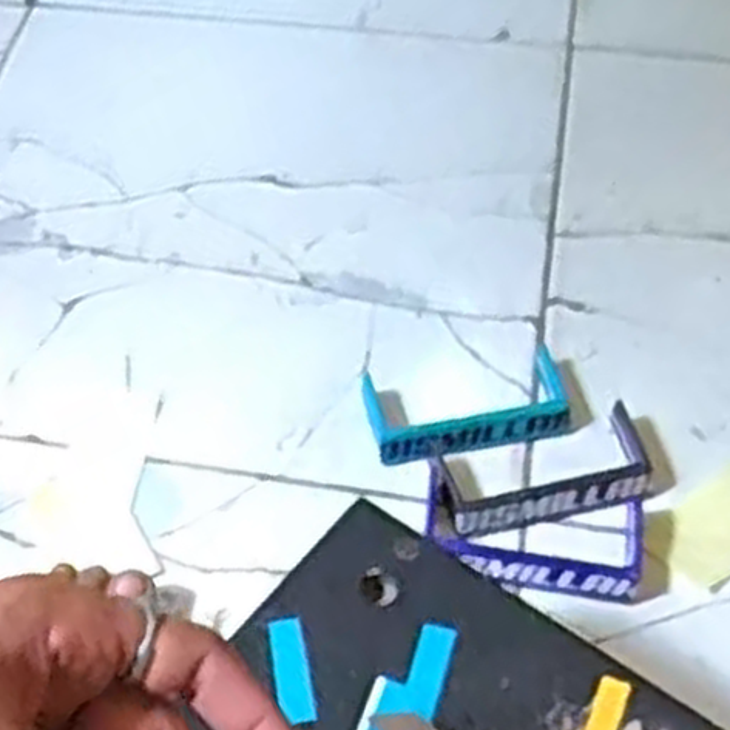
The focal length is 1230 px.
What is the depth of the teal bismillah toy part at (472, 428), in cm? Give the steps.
Edge pixels: (368, 421), (566, 387)
Real size ≈ 11.1 cm
Apparent size = √((566 − 368)² + (421 − 387)²) = 201 px
Depth = focal length × real size / apparent size = 1230 × 11.1 / 201 = 67.9 cm
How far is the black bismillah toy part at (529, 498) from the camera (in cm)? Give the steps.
Edge pixels: (442, 507), (642, 443)
Real size ≈ 11.1 cm
Apparent size = √((642 − 442)² + (507 − 443)²) = 210 px
Depth = focal length × real size / apparent size = 1230 × 11.1 / 210 = 65.0 cm
